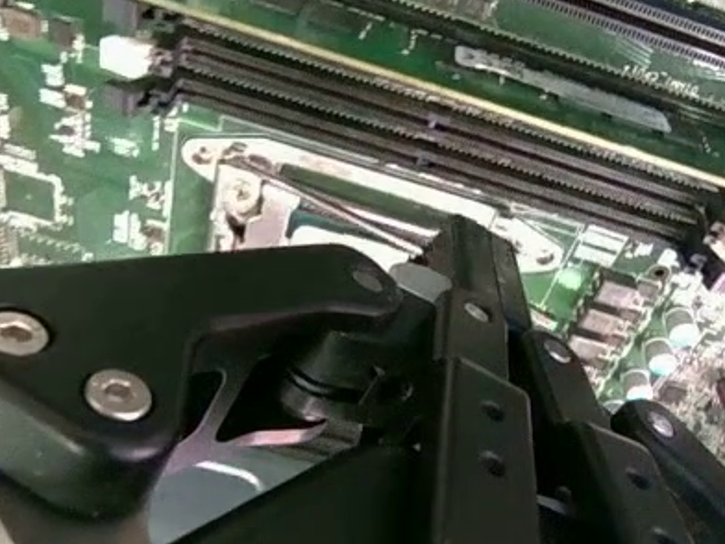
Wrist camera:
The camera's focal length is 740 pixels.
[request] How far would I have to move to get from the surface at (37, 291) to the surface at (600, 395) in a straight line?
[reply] 7.3 inches.
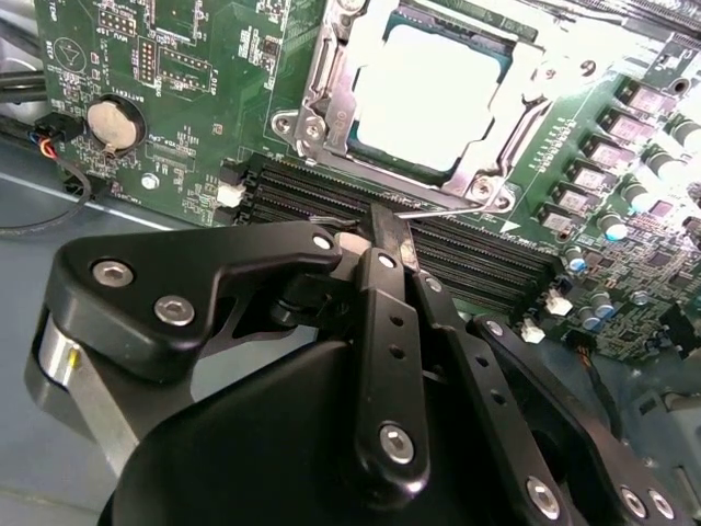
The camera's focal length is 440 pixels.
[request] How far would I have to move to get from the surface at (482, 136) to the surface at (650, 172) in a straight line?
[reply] 2.7 inches.
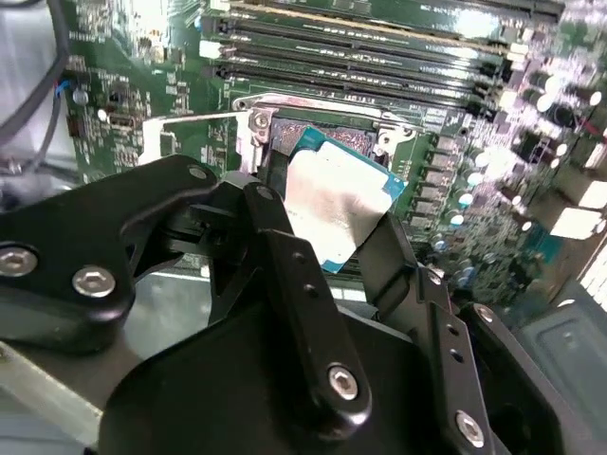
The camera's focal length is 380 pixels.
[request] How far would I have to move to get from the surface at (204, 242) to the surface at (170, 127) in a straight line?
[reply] 5.2 inches.
